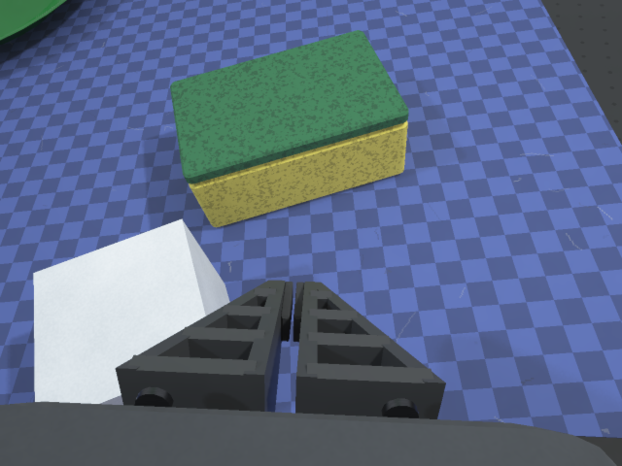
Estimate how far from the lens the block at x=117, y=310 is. 0.135 meters
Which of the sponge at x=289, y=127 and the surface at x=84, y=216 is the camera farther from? the surface at x=84, y=216
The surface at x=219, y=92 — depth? 0.201 meters
